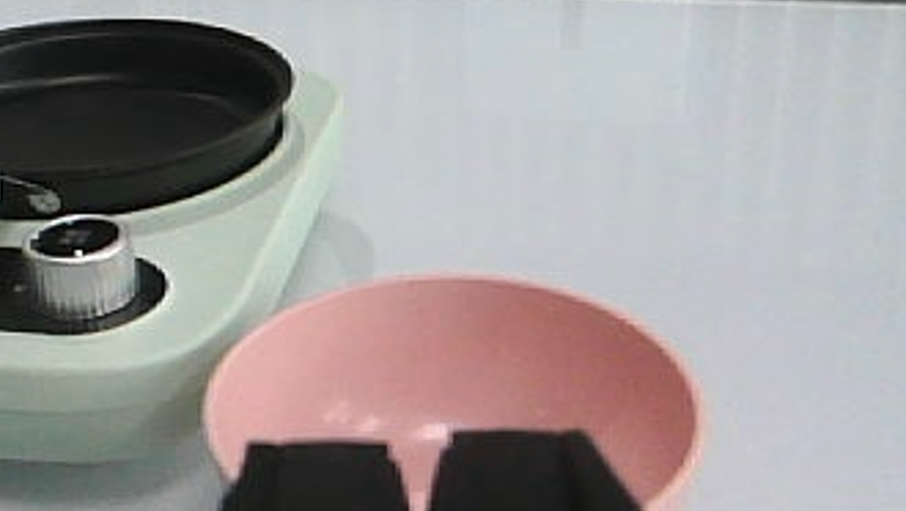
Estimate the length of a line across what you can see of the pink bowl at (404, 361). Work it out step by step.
Physical size ~ 13.1 cm
Edges: (204, 408), (695, 391)
Size in pixels = sqrt((695 - 204)**2 + (408 - 391)**2) = 491 px
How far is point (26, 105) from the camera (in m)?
0.57
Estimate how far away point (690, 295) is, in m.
0.53
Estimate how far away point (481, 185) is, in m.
0.62
